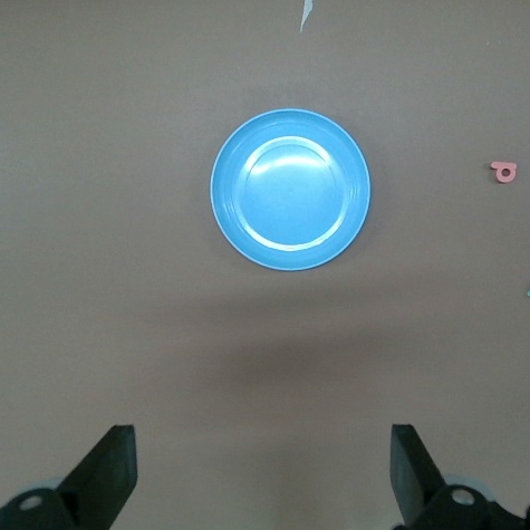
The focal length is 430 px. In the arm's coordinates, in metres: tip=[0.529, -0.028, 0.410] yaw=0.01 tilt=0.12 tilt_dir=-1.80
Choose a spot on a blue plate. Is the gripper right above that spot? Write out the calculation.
Blue plate: at (290, 189)
Where the gripper would land: (292, 256)
Offset right in the image ≈ -0.001 m
Offset up in the image ≈ 0.085 m
Image right, in the arm's axes = (cos(yaw), sin(yaw)) = (cos(0.01), sin(0.01)) = (1.000, 0.010)
Image up, in the arm's axes = (-sin(yaw), cos(yaw)) = (-0.010, 1.000)
Move = offset right · image right + offset up · image up = -0.001 · (1.000, 0.010) + 0.085 · (-0.010, 1.000) = (-0.002, 0.085) m
Target = tip + move = (0.529, -0.028) + (-0.002, 0.085) = (0.527, 0.057) m
Length of the move = √((-0.002)² + 0.085²) = 0.085 m
Lined up (within 0.02 m)? 0.085 ≥ 0.02, so no
